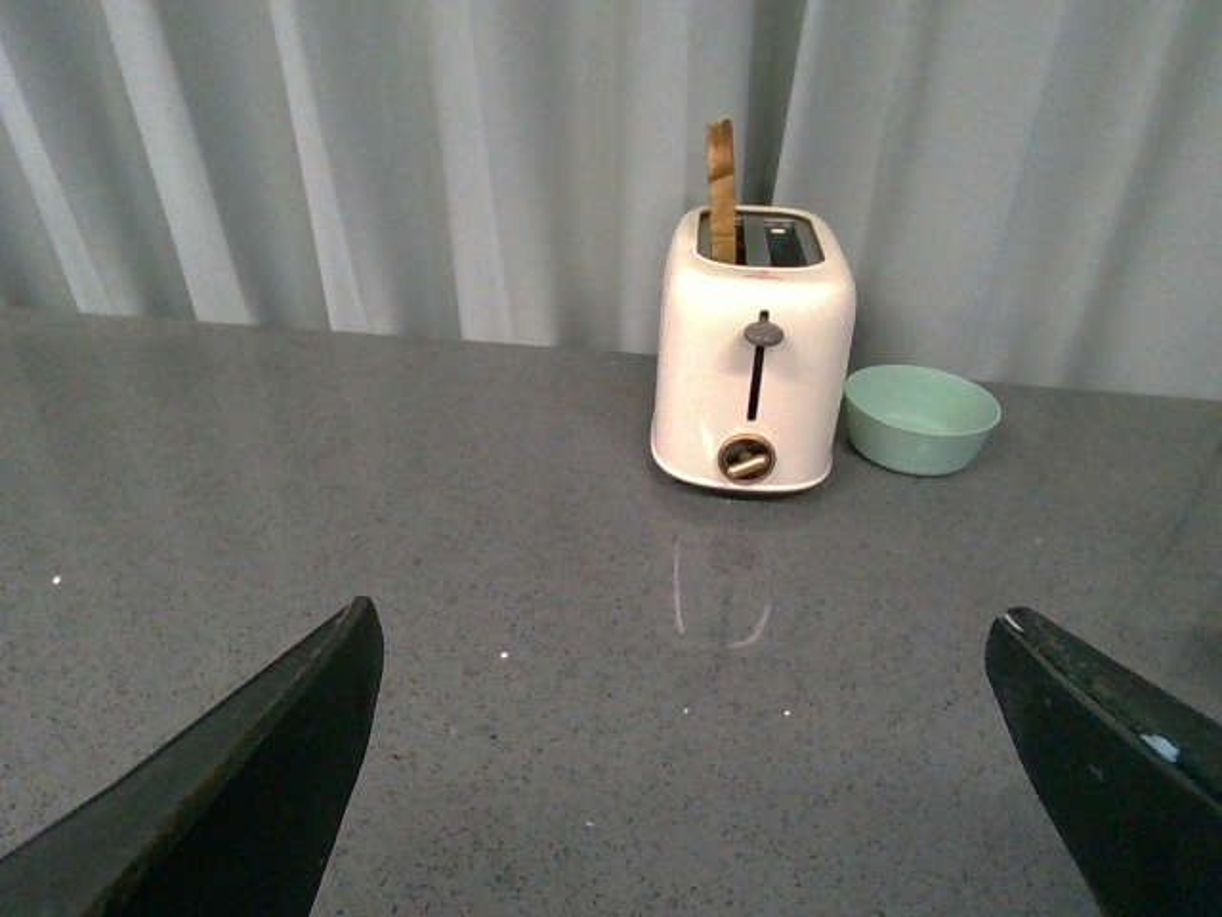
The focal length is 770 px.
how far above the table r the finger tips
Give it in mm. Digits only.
241
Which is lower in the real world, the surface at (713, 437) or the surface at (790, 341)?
surface at (713, 437)
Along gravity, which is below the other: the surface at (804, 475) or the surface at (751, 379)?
surface at (804, 475)
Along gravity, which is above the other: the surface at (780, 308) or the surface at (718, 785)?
surface at (780, 308)
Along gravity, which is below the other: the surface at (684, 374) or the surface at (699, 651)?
surface at (699, 651)
